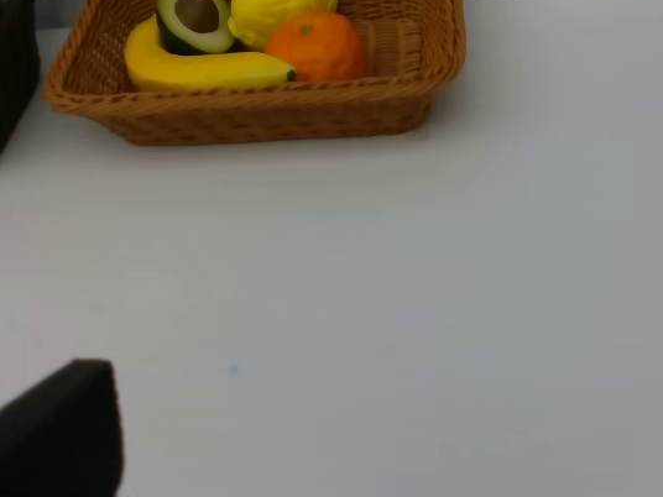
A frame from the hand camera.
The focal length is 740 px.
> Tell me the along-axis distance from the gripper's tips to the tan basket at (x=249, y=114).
413 millimetres.
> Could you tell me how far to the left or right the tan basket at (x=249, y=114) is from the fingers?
Left by 106 millimetres.
